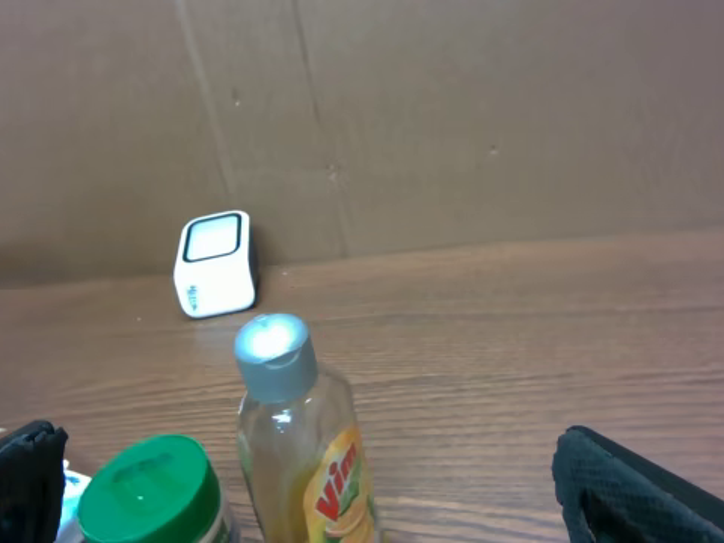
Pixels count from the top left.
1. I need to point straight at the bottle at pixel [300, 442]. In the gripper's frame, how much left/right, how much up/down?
Left 0.009 metres, then down 0.073 metres.
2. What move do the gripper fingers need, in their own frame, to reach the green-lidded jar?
Left 0.082 metres, then down 0.127 metres, then forward 0.094 metres.
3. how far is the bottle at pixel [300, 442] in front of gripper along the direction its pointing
~0.077 metres.
